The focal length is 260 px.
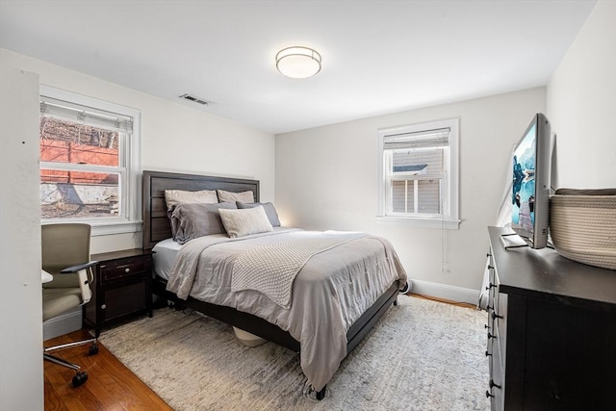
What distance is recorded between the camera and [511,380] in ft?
2.24

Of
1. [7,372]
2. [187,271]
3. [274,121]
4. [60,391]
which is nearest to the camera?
[7,372]

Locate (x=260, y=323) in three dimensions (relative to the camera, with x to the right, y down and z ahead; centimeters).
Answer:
(-35, 88, 194)

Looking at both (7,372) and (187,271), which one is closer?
(7,372)

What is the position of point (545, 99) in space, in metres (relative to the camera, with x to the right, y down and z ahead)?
(2.45, -1.09, 2.69)

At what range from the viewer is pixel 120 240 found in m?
2.85

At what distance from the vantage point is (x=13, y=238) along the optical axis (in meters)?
1.34

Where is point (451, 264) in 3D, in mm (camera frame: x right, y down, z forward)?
(1763, 719, 3191)

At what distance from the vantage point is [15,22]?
5.82ft

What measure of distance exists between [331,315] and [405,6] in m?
1.98

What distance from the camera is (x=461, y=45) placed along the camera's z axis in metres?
2.00

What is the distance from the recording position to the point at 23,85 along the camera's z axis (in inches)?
53.2

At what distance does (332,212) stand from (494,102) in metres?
2.44

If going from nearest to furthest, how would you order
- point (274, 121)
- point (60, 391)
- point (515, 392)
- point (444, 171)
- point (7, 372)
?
point (515, 392) < point (7, 372) < point (60, 391) < point (444, 171) < point (274, 121)

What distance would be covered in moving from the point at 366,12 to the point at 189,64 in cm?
157

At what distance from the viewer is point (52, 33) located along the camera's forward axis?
189cm

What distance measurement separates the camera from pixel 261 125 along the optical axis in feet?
13.9

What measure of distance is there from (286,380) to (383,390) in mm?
650

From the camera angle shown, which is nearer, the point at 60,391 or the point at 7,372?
the point at 7,372

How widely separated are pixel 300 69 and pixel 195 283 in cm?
205

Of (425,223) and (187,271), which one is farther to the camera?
(425,223)

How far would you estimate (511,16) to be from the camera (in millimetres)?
1688

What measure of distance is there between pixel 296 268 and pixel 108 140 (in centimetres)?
257
